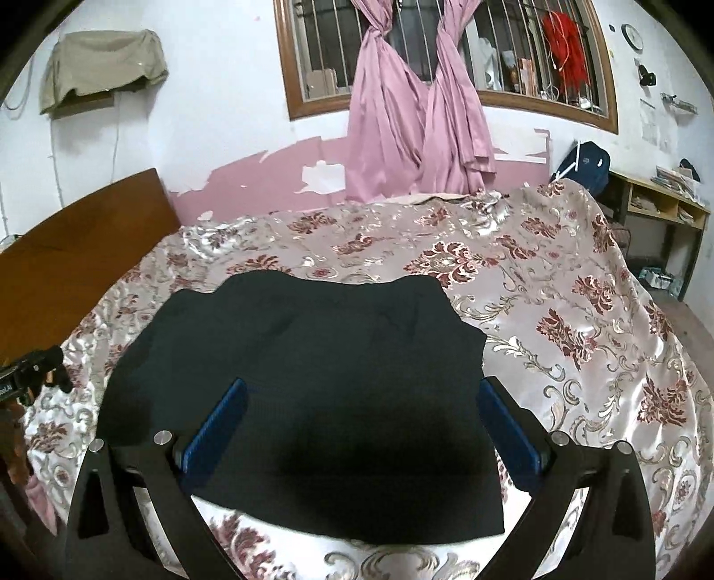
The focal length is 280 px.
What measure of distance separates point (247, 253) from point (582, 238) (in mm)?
1161

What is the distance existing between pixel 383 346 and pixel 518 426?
25.1 centimetres

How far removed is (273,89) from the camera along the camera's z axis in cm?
98.0

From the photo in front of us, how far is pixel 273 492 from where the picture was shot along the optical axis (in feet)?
0.653

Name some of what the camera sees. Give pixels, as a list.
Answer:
- dark bag [585,164]

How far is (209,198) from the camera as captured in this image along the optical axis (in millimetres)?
1321

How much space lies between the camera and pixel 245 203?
1.323 metres

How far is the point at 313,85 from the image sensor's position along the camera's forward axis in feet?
3.316

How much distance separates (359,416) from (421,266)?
0.377 m

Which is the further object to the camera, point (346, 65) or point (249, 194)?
point (249, 194)

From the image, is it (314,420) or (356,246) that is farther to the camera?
(356,246)

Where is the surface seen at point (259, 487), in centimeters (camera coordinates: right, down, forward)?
(-9.2, 17.1, 20.1)

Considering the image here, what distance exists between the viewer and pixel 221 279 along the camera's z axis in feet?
2.231

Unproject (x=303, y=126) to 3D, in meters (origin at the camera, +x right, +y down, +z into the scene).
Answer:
(-0.256, -0.824, 1.086)

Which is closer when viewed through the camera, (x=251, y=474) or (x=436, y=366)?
(x=251, y=474)

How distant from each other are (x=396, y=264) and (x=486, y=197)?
0.733 meters

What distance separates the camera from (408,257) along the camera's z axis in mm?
601

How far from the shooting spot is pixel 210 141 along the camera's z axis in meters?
1.131
